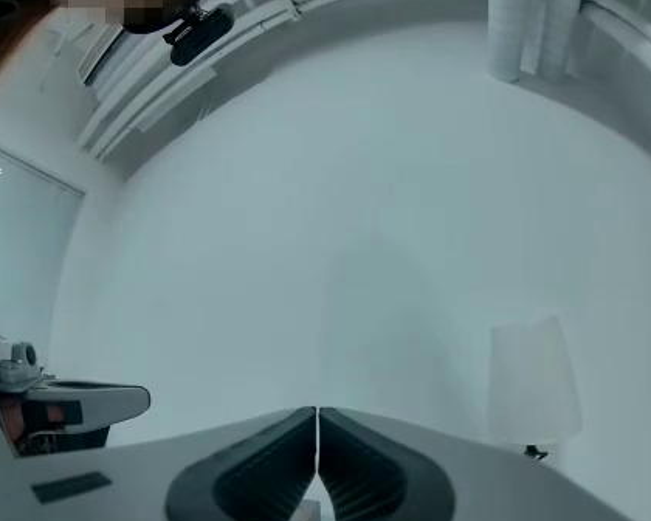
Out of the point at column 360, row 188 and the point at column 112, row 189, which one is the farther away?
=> point at column 112, row 189
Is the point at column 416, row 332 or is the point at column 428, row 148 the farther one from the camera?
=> point at column 428, row 148
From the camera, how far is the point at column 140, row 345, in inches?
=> 32.2
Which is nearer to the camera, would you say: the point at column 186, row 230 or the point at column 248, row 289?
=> point at column 248, row 289
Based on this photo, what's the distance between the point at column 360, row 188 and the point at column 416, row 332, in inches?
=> 16.3
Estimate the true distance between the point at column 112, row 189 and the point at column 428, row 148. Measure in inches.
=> 90.4
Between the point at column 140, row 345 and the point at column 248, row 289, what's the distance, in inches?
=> 25.8
